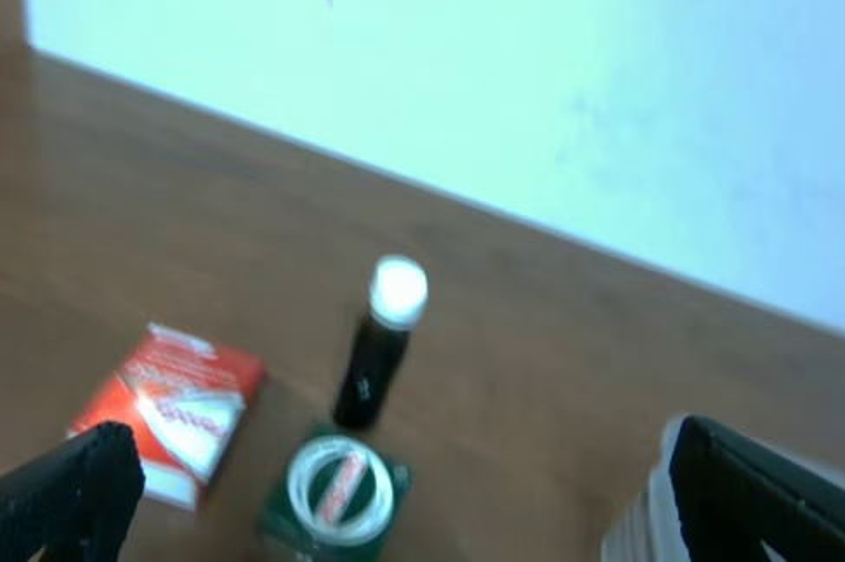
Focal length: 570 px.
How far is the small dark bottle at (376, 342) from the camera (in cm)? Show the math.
Physical size ≈ 2.9 cm
Opposite edges: (356, 336), (404, 351)
Apparent size = √((404 − 356)² + (351 − 336)²) = 50 px
Depth = focal length × physical size / apparent size = 570 × 2.9 / 50 = 33.1 cm
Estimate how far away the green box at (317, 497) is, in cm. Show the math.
Physical size ≈ 6.2 cm
Opposite edges: (279, 478), (388, 533)
Apparent size = √((388 − 279)² + (533 − 478)²) = 122 px
Depth = focal length × physical size / apparent size = 570 × 6.2 / 122 = 29.0 cm
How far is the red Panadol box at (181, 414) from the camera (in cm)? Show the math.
Physical size ≈ 7.5 cm
Opposite edges: (111, 378), (229, 440)
Apparent size = √((229 − 111)² + (440 − 378)²) = 133 px
Depth = focal length × physical size / apparent size = 570 × 7.5 / 133 = 32.1 cm
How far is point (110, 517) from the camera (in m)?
0.09
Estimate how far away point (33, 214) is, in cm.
43.7
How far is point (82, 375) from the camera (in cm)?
33.6
